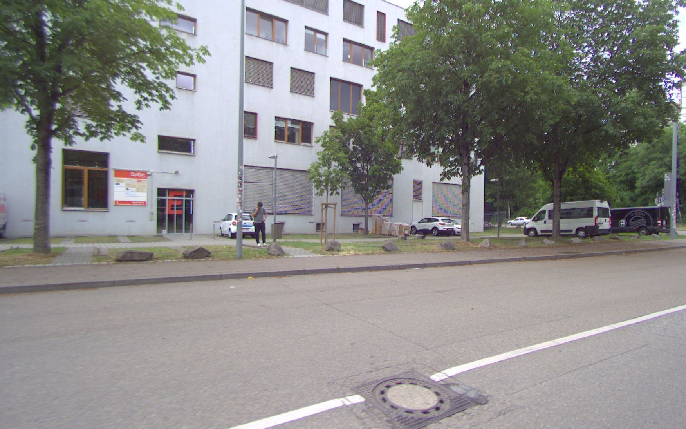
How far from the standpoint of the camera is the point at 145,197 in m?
25.2

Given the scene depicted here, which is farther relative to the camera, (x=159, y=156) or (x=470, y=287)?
(x=159, y=156)

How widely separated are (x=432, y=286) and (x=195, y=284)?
4.75m

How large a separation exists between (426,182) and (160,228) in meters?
24.3

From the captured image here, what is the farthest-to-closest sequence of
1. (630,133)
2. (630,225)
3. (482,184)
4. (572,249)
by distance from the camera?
(482,184) > (630,225) > (630,133) > (572,249)

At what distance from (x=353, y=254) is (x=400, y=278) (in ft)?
12.1

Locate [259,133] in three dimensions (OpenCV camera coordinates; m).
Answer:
(-6.31, -5.84, 29.19)

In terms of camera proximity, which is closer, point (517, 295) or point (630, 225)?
point (517, 295)

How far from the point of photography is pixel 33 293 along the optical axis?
21.7ft

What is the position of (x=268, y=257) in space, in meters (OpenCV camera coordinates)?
(-2.18, 1.20, 11.32)

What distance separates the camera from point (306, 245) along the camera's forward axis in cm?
1402

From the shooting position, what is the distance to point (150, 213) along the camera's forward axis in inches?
997

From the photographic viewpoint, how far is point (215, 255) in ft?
36.4

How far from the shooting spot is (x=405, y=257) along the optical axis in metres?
12.2

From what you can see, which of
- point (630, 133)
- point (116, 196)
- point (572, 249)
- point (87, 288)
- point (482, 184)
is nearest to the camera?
point (87, 288)

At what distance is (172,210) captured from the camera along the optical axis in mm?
26309

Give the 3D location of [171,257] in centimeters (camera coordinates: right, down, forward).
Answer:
(-456, 111, 1037)

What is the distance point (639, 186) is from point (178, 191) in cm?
6455

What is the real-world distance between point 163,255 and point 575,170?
83.4 ft

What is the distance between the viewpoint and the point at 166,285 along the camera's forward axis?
7.52 meters

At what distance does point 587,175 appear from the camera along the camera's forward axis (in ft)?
93.2

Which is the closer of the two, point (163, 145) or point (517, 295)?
point (517, 295)

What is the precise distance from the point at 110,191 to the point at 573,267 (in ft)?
81.9
